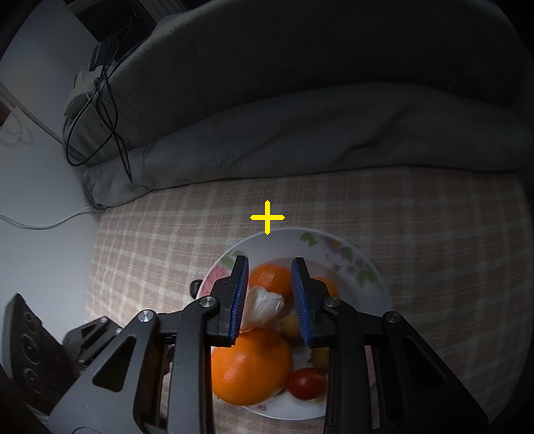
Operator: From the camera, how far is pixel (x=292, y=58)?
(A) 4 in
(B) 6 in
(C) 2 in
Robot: B
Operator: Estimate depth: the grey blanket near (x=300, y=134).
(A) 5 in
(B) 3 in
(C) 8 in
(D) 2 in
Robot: C
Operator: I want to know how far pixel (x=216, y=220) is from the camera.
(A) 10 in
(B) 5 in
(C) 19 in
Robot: A
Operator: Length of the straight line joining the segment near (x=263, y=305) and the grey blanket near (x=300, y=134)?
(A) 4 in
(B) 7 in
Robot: B
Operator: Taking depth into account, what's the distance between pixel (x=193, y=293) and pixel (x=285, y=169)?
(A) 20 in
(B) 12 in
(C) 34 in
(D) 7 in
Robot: D
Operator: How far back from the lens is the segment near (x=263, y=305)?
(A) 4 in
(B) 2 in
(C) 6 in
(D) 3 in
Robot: A
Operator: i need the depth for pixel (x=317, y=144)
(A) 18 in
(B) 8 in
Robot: B
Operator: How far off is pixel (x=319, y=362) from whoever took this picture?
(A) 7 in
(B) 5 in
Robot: B
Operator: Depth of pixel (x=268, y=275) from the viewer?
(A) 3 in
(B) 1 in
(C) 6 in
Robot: C
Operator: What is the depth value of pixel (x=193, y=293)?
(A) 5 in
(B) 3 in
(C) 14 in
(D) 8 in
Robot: D
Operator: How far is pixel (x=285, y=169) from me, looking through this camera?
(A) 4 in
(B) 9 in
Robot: B
